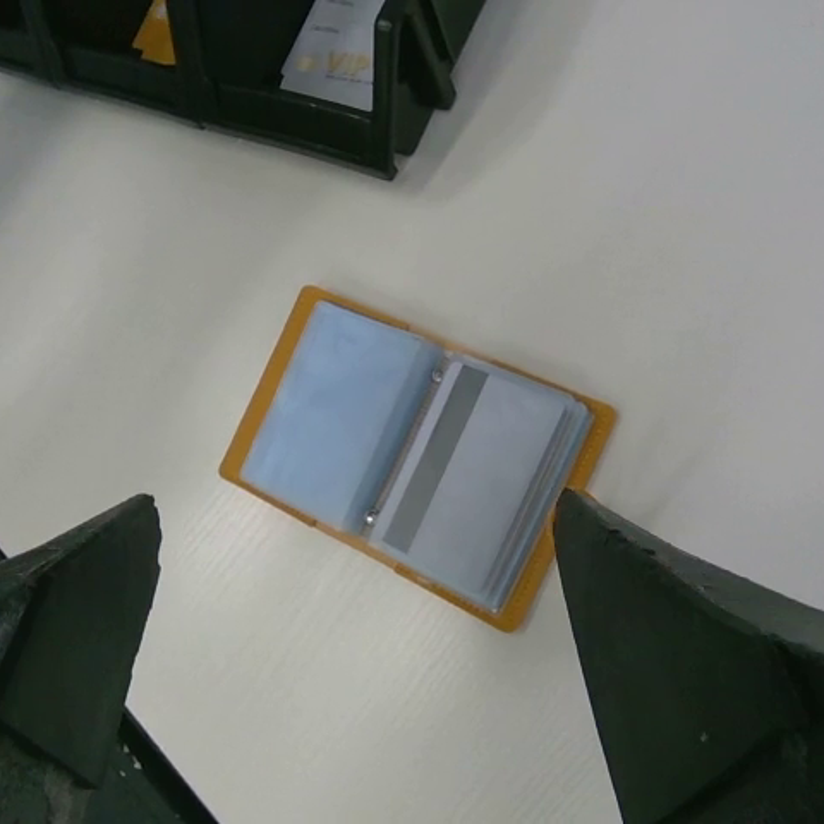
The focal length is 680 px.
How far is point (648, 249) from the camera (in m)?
0.291
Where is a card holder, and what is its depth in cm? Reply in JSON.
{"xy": [428, 454], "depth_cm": 29.4}
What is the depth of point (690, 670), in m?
0.088
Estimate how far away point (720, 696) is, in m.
0.081
